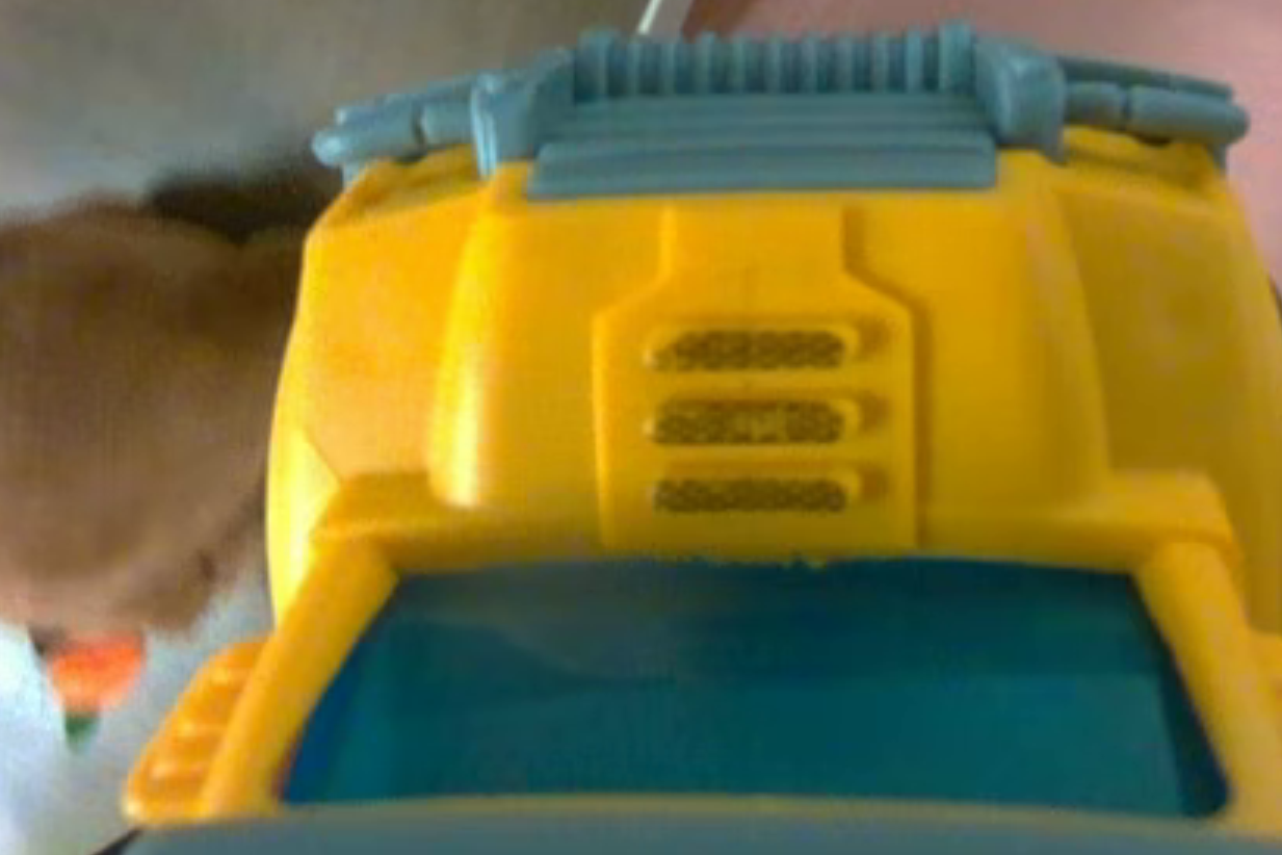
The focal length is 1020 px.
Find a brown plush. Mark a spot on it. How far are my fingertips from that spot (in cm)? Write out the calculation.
Where the fingertips would meet: pixel (765, 673), depth ≈ 9.5 cm
Brown plush: pixel (73, 347), depth ≈ 21.2 cm
Ahead = object depth − fingertip depth = 21.2 − 9.5 = 11.7 cm
Right of the fingertips ≈ -14.7 cm
Down from the fingertips ≈ -2.5 cm
Distance = √(ahead² + right² + down²) = √(11.7² + (-14.7)² + (-2.5)²) = 19.0 cm
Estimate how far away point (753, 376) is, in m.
0.07
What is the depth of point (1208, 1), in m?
0.21
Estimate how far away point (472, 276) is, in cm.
7.1
